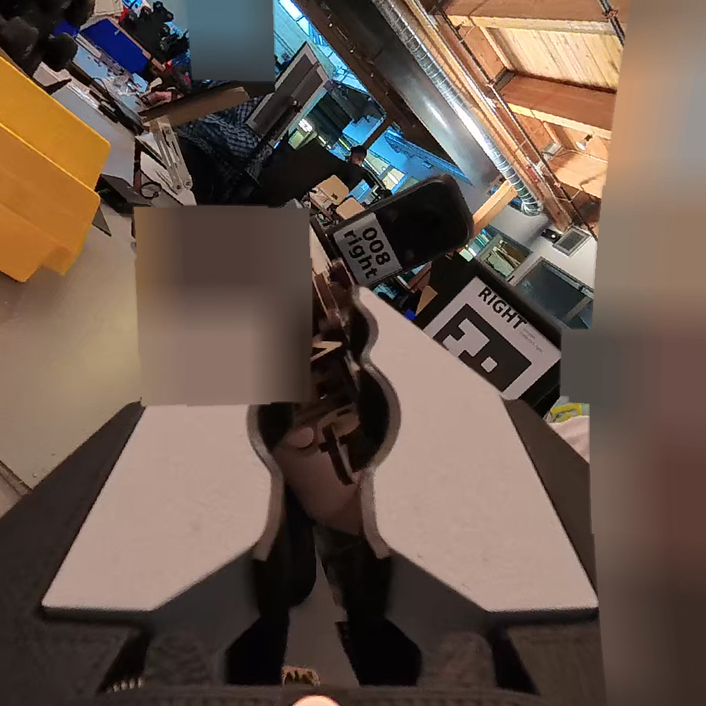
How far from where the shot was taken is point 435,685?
5.8cm

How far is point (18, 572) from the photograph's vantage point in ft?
0.221

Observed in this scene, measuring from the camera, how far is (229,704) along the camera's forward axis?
0.052 metres

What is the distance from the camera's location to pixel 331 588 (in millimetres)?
451

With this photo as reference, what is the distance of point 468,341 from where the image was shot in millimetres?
928

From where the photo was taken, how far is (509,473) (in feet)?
0.270

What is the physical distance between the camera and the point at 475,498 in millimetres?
78

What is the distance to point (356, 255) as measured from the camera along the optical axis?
0.346 m
